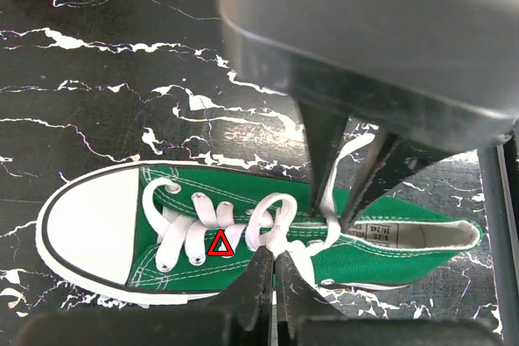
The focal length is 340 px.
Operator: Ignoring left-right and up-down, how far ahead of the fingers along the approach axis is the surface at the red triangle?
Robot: 3 cm.
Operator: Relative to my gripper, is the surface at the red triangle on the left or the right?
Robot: Left.
